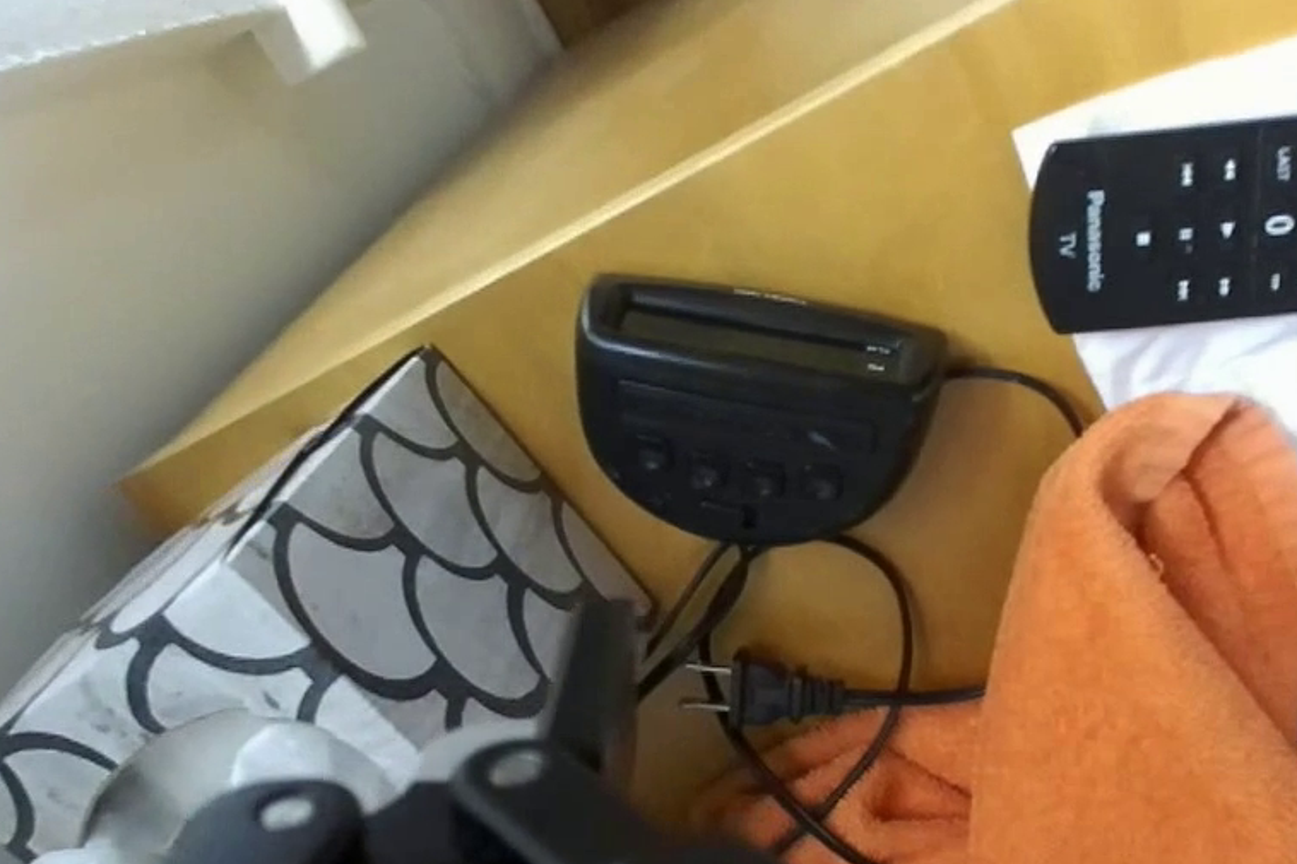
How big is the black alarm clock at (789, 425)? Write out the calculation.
Physical span ≈ 9.3 cm
Endpoints: (577, 383), (917, 451)
Span in the image = sqrt((917 - 577)^2 + (451 - 383)^2) = 347 px
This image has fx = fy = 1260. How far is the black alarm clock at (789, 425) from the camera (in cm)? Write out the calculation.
Depth = focal length * physical span / span in the image = 1260 * 9.3 / 347 = 33.8 cm
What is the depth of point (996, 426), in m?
0.368
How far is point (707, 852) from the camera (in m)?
0.095
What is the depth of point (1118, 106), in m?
0.320
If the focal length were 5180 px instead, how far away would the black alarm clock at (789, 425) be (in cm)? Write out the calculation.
Depth = focal length * physical span / span in the image = 5180 * 9.3 / 347 = 138.8 cm
